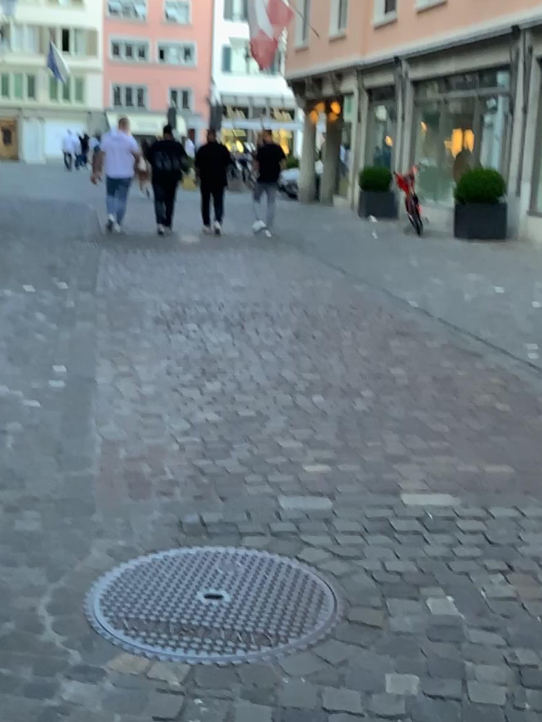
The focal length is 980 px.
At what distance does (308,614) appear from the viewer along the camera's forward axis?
271 centimetres

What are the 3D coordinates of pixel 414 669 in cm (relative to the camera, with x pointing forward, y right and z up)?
(248, 35, -75)

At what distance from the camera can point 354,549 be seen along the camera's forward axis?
3208 millimetres

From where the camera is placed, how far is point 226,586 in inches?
113

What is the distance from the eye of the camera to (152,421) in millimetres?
4338

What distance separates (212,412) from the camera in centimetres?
445

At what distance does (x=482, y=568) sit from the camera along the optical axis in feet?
10.1

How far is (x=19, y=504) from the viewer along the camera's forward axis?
3520 mm

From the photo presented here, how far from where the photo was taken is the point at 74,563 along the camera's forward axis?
120 inches

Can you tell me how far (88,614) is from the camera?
268cm
